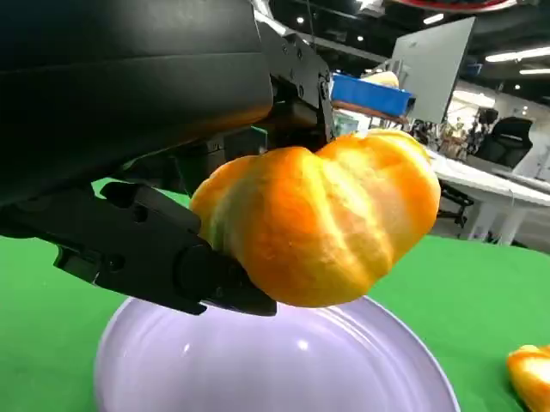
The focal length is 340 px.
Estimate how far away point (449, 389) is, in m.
0.190
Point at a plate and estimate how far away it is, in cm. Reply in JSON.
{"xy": [345, 358], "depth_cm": 23.0}
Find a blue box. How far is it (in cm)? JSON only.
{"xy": [352, 90], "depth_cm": 103.7}
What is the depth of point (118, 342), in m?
0.175
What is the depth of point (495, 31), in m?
5.019
